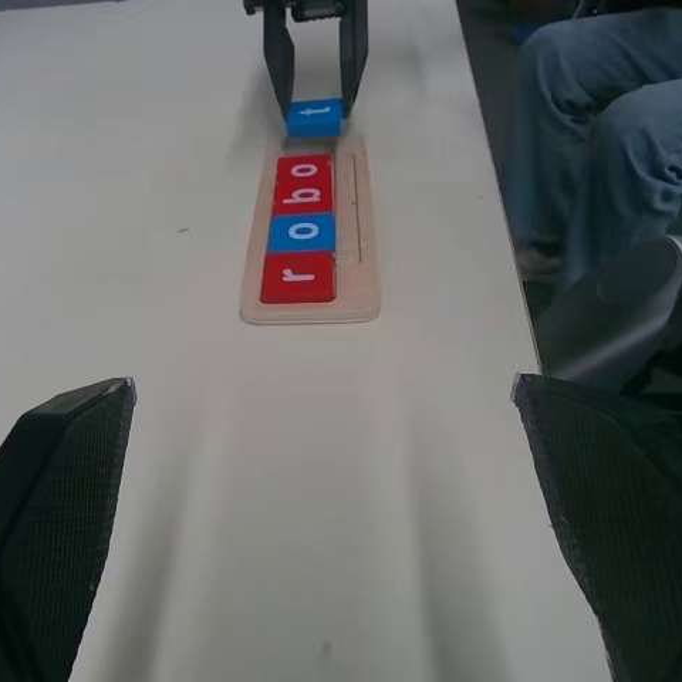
Give your best guess for how wide the small blue block located at (317, 117) is. Roughly is fine.
=> 31 mm.
What's the camera depth reading for the small blue block located at (317, 117)? Roughly is fine.
=> 313 mm.
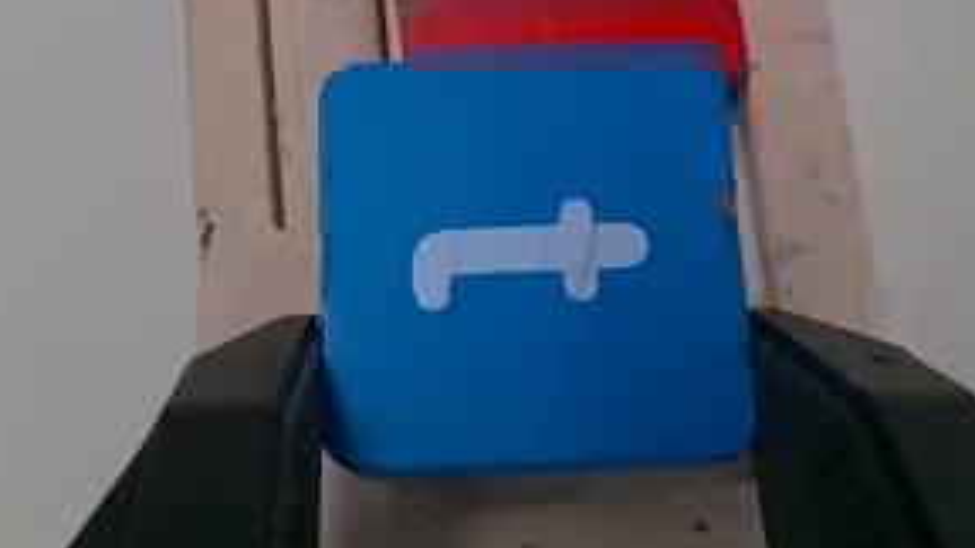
What's the camera depth reading for the small blue block located at (529, 224)? Roughly is fine.
=> 99 mm.
